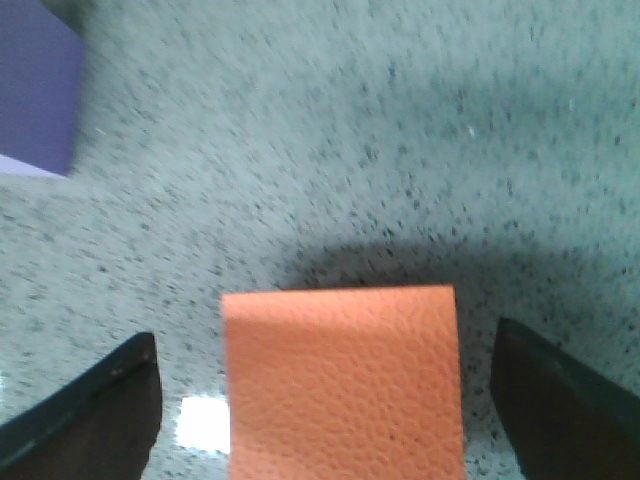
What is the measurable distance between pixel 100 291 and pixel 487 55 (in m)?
0.18

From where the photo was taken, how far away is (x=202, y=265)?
0.20 meters

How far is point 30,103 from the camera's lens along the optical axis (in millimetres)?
180

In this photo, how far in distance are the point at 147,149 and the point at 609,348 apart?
0.19m

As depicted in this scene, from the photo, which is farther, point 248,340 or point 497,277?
point 497,277

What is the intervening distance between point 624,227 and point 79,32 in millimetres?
227

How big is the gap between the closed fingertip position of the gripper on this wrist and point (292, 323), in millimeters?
14

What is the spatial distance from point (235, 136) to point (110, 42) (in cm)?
6.8

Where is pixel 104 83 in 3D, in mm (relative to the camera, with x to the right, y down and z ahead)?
(-89, -61, 208)

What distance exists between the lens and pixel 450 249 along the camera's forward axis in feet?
0.59

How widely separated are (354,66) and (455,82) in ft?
0.13

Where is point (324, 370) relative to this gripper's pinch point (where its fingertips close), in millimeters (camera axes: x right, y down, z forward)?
(-1, 3, 5)

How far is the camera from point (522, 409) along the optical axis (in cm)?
10.0

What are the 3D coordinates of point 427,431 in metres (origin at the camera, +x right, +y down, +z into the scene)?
(0.026, 0.048, 0.116)

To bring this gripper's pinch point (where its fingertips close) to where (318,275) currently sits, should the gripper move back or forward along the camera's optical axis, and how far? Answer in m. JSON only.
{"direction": "forward", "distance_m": 0.071}

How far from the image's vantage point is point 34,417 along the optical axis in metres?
0.08

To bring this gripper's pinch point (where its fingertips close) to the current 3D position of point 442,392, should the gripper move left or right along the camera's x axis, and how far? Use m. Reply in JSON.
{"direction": "right", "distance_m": 0.027}

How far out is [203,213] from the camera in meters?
0.20

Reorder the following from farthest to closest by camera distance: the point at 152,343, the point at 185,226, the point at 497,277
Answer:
1. the point at 185,226
2. the point at 497,277
3. the point at 152,343

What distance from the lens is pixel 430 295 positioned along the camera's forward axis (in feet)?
0.39

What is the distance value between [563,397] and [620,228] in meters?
0.11

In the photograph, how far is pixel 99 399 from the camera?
0.281 feet

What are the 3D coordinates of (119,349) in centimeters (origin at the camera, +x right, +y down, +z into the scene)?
(-4.1, 2.5, 10.3)

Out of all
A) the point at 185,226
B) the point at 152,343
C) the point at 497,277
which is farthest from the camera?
the point at 185,226

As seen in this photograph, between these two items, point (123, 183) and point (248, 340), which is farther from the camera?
point (123, 183)

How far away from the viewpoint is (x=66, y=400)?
0.08 metres
